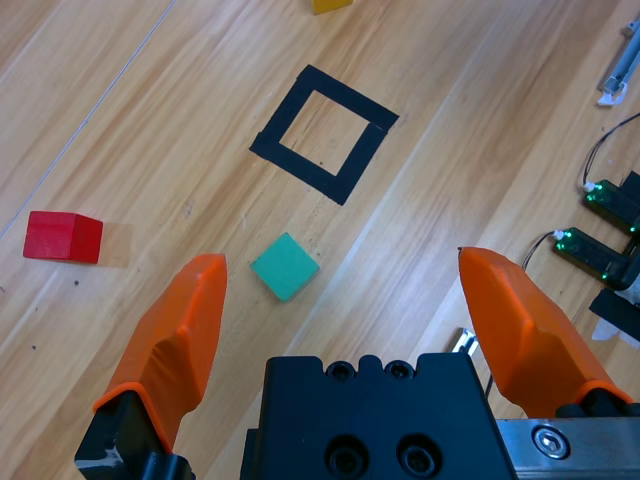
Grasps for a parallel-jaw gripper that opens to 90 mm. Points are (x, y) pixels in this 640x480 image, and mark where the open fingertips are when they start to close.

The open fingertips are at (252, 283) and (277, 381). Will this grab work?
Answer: No

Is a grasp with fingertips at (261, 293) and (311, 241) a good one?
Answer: Yes

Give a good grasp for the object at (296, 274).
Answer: [[262, 295], [315, 244]]

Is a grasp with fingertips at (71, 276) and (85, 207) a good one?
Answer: Yes

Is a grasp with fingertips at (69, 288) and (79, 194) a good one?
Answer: Yes

